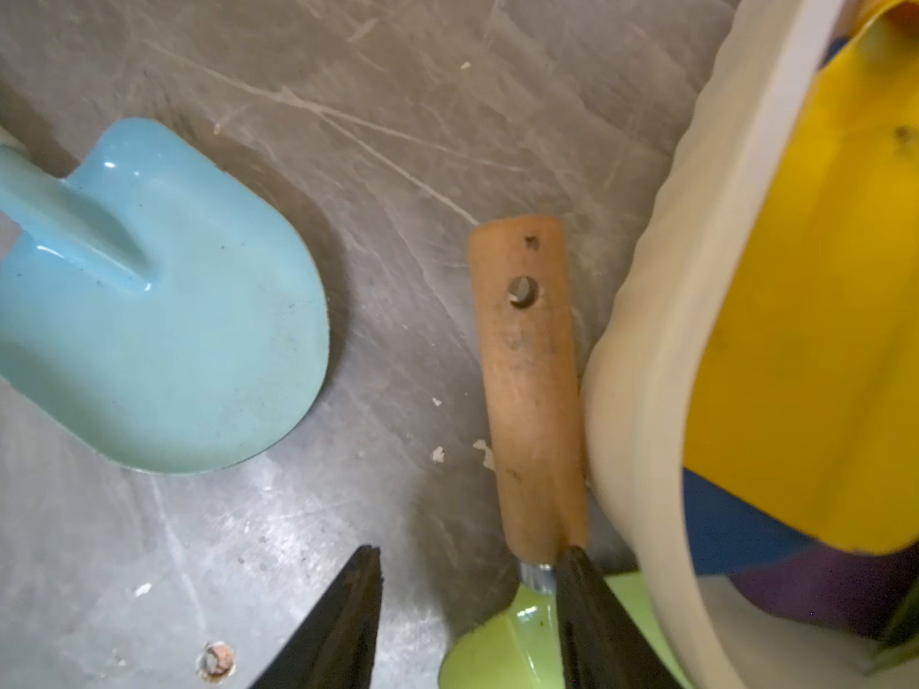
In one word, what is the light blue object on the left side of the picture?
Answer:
Shovel
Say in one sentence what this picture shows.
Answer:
A light blue shovel and a green one with a wooden handle lie on a grey surface beside a white container of colourful items.
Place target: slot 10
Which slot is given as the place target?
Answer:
Slot 10
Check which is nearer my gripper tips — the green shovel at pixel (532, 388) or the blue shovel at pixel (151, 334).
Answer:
the green shovel
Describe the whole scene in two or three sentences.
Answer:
A light blue shovel lies on the left of a grey, marble-patterned surface, and a lime green shovel with a wooden handle lies near the middle. On the right is a white container holding yellow, blue and purple items. Two dark gripper fingers reach in from the bottom edge.
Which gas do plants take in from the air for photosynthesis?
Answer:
Plants take in carbon dioxide for photosynthesis.
